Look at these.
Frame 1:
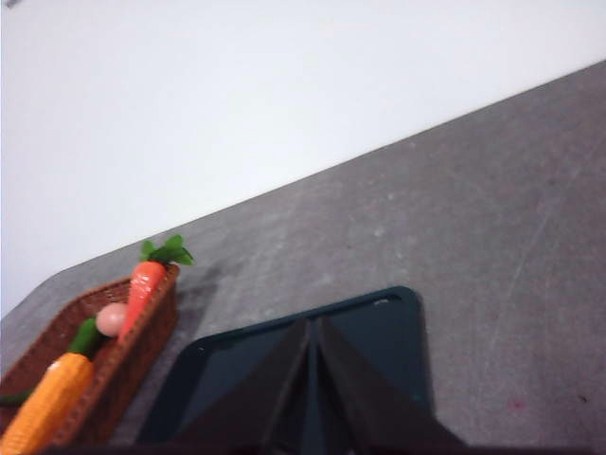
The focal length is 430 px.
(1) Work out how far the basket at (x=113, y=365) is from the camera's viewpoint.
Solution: 41.0 centimeters
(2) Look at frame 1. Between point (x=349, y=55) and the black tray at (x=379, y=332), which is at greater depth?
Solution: point (x=349, y=55)
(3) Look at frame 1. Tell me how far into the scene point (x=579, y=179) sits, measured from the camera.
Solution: 42.8 centimeters
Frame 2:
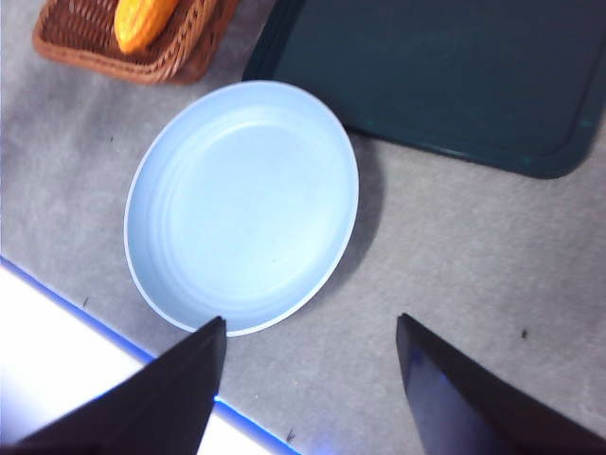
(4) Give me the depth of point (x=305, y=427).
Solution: 28.5 centimeters
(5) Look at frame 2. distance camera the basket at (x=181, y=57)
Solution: 33.5 centimeters
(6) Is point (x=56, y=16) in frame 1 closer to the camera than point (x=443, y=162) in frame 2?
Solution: no
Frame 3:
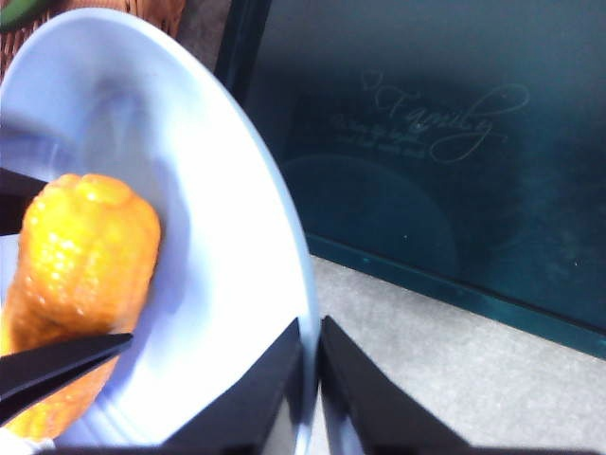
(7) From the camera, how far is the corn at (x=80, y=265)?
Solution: 14.5 centimeters
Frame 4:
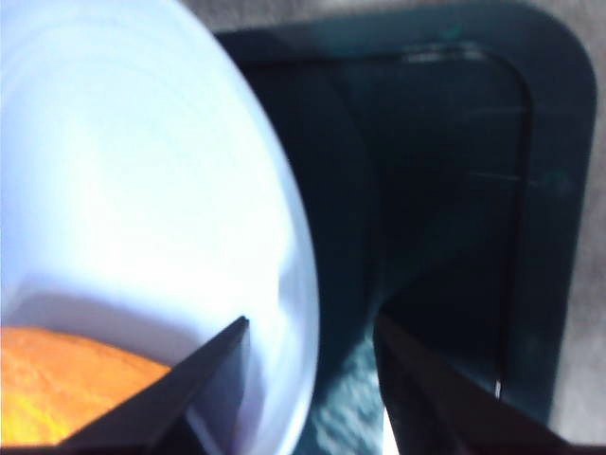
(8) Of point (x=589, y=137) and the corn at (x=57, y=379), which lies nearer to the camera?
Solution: point (x=589, y=137)
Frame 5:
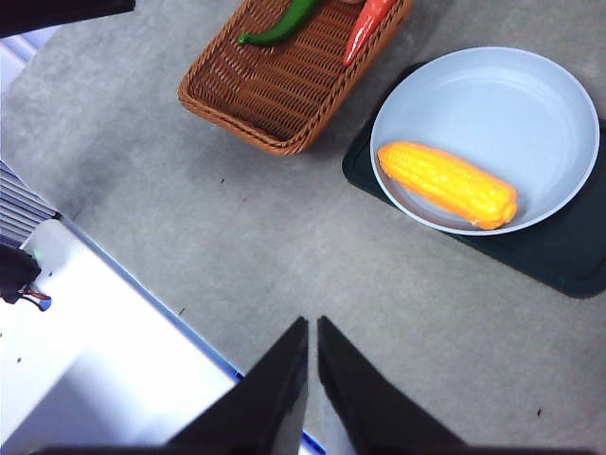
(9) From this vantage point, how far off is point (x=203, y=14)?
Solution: 64.5 centimeters
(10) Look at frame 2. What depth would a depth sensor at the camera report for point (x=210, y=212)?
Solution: 35.8 centimeters
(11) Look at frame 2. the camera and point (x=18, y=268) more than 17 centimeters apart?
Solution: yes
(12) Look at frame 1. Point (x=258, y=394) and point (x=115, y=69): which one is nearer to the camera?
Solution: point (x=258, y=394)
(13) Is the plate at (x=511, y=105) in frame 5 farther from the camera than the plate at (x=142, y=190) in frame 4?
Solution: yes
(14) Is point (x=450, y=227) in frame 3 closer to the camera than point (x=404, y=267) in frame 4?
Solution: no
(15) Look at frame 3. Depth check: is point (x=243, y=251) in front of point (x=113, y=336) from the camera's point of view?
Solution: yes
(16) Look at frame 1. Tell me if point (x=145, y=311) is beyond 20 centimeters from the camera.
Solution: yes
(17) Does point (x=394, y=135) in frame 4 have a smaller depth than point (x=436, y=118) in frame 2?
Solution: yes
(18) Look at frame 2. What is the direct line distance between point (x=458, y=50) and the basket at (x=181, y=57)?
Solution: 20.9 centimeters
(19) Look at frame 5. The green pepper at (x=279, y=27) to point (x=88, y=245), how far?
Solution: 36.5 centimeters
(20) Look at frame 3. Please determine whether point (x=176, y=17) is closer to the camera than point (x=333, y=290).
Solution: no
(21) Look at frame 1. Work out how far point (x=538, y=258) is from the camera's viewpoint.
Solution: 36.6 centimeters
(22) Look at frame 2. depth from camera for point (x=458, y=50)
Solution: 30.9 centimeters
